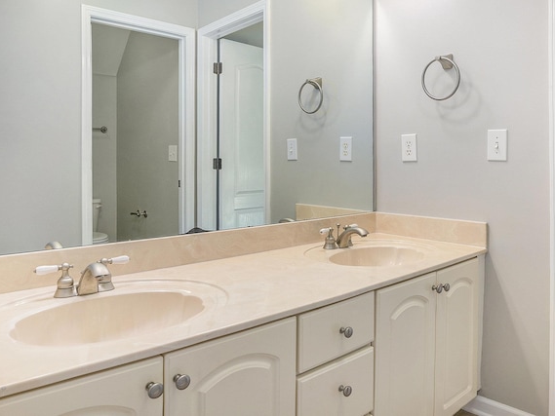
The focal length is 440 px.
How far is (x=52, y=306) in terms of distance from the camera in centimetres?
105

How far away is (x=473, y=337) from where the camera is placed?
1721mm

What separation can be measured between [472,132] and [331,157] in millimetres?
627

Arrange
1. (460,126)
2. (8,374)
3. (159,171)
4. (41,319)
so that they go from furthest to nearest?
1. (460,126)
2. (159,171)
3. (41,319)
4. (8,374)

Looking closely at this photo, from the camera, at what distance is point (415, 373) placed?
143 centimetres

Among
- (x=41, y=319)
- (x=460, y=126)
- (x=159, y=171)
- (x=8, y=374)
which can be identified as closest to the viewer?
(x=8, y=374)

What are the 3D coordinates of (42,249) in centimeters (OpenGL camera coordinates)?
(-65, -12, -123)

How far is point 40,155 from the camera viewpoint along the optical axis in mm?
1238

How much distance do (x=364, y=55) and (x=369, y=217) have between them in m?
0.79

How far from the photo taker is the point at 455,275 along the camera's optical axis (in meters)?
1.60

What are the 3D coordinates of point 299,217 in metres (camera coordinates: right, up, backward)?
(0.10, -0.04, -1.91)

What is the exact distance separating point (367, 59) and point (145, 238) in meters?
1.39

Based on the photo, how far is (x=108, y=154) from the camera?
53.2 inches

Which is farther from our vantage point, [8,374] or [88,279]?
[88,279]

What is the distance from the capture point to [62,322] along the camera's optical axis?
1065 mm

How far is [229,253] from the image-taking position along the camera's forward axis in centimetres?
161

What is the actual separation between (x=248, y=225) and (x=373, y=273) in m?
0.55

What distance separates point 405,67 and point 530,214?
0.85 meters

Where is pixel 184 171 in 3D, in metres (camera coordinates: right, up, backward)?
(-0.32, 0.13, -1.55)

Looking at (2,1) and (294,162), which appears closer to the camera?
(2,1)

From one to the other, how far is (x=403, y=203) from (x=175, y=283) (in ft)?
4.03

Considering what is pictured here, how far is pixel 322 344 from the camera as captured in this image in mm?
1127
